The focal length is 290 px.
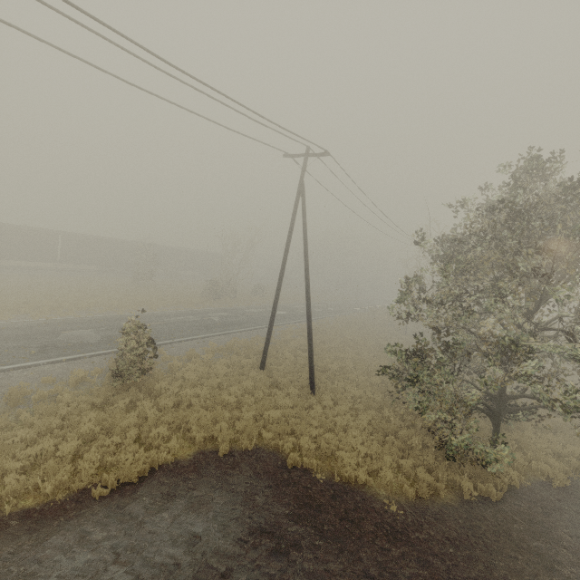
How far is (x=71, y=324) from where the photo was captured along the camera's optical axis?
18484 millimetres

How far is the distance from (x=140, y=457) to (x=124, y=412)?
2.43 metres

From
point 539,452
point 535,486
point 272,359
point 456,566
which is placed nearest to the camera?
point 456,566

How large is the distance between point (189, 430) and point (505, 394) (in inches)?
471

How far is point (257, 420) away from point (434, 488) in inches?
257

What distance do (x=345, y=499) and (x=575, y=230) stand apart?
32.5 ft

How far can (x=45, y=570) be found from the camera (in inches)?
228

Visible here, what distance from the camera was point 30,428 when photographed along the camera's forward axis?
9.15 m

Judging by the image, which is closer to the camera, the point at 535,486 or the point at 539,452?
the point at 535,486

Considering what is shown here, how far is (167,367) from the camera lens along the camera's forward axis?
599 inches

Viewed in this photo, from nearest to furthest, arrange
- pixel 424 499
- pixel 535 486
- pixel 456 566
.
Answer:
1. pixel 456 566
2. pixel 424 499
3. pixel 535 486

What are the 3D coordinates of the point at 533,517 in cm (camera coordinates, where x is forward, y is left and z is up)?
(916, -769, -717)

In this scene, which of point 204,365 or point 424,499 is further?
point 204,365

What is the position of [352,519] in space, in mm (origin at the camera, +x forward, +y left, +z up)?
(8008, -1714, -6344)

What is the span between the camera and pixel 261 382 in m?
14.5

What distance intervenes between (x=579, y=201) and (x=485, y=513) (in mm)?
9803

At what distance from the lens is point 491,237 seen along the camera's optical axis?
840cm

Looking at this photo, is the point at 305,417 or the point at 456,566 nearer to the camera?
the point at 456,566

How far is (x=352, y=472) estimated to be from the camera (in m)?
9.35

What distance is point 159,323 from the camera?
2159 centimetres

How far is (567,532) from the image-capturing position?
28.8 feet

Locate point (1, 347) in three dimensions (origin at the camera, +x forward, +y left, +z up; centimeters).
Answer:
(1384, 1378, -275)
